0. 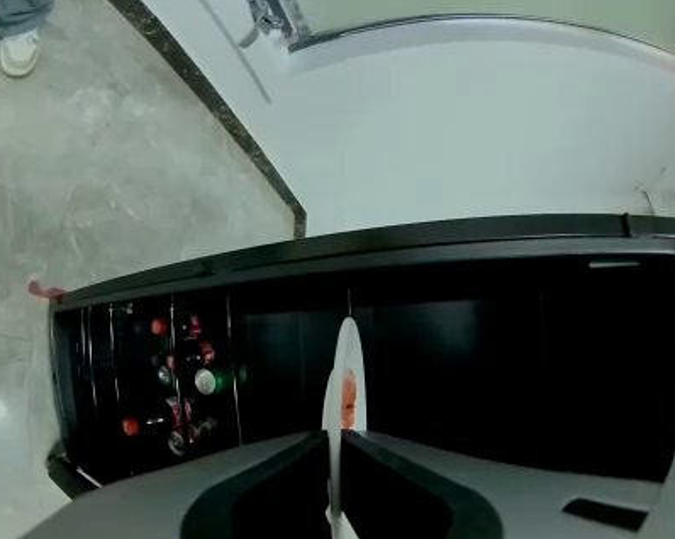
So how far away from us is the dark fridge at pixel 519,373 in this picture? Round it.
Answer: 15 inches.
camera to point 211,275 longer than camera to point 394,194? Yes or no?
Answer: No.
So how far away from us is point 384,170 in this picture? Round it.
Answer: 58 inches.
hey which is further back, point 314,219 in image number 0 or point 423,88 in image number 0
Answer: Point 314,219 in image number 0.
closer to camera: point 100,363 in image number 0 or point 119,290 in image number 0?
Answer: Point 119,290 in image number 0.
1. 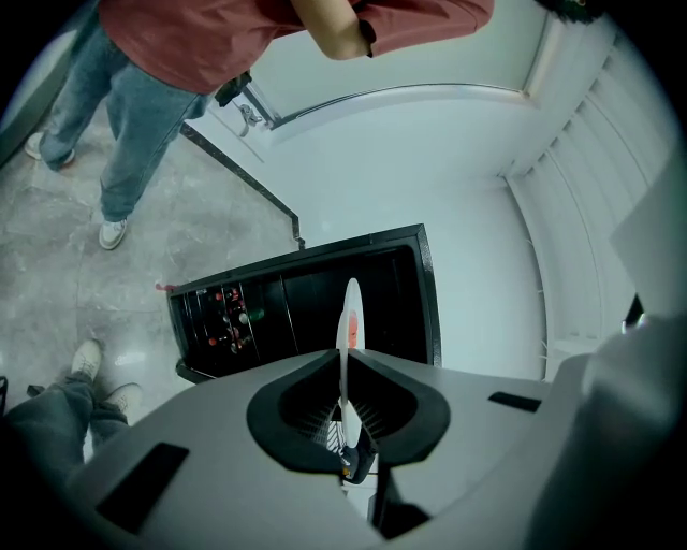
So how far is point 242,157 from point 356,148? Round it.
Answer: 34 inches.
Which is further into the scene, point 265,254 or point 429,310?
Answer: Point 265,254.
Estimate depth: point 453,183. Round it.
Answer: 59 inches.
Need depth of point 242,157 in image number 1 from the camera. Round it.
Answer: 37 inches.
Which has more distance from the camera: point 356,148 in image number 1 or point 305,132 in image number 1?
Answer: Point 356,148 in image number 1.
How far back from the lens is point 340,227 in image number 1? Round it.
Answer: 71 inches.
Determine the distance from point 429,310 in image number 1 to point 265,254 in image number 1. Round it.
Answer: 55 inches.
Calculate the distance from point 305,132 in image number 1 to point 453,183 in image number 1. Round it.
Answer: 65 inches.
